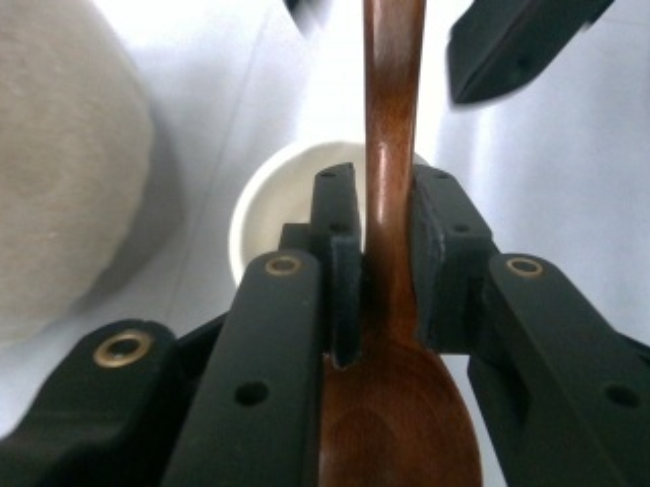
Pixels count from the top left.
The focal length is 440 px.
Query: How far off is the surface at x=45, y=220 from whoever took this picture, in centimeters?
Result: 13.6 cm
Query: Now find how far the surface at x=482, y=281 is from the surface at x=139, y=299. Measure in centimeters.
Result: 16.0 cm
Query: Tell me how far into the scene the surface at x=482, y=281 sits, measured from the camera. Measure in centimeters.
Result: 8.0 cm
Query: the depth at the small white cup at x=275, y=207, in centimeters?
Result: 13.3 cm
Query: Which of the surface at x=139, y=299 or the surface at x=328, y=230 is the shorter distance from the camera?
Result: the surface at x=328, y=230
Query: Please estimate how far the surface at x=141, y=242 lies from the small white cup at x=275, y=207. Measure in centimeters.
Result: 9.6 cm
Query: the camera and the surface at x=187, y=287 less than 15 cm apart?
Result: no
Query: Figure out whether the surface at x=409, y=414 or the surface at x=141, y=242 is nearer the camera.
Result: the surface at x=409, y=414
